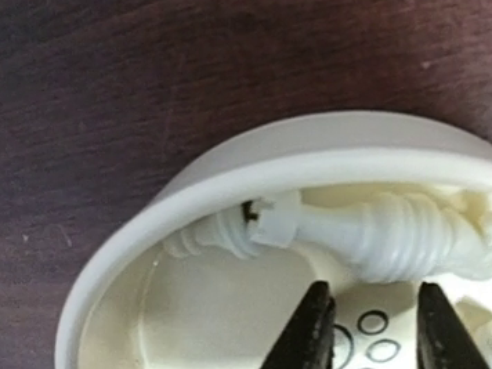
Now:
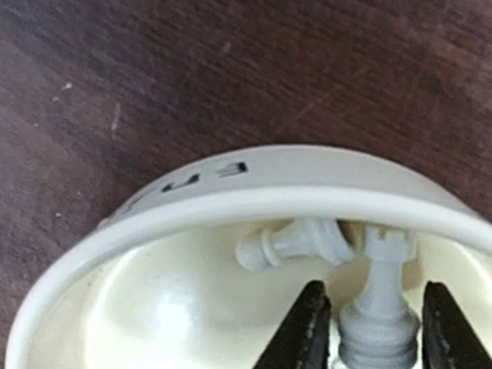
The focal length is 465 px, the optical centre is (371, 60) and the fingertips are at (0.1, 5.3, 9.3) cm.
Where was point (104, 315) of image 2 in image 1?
out of view
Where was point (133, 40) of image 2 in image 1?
[31, 173]
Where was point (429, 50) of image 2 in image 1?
out of view
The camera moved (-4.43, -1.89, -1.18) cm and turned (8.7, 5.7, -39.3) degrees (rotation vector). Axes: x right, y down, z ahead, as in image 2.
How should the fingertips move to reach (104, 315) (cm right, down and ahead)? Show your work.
In image 1: out of view, so can't triangulate
Estimated depth ≈ 8.3 cm
Right of the camera ≈ -6.1 cm
Down from the camera ≈ 5.8 cm
From the fingertips = (right, down, depth) − fingertips = (-6.1, 5.8, 8.3) − (0.1, 5.3, 9.3) = (-6.2, 0.5, -1.0) cm
Between the fingers? no
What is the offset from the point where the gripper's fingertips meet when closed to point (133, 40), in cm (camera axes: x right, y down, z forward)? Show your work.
In image 1: (31, 173)
Lens distortion: too large to triangulate
Estimated depth ≈ 9.7 cm
Right of the camera ≈ -5.5 cm
Down from the camera ≈ -0.5 cm
From the fingertips = (right, down, depth) − fingertips = (-5.5, -0.5, 9.7) − (0.1, 5.3, 9.3) = (-5.6, -5.8, 0.4) cm
Between the fingers? no
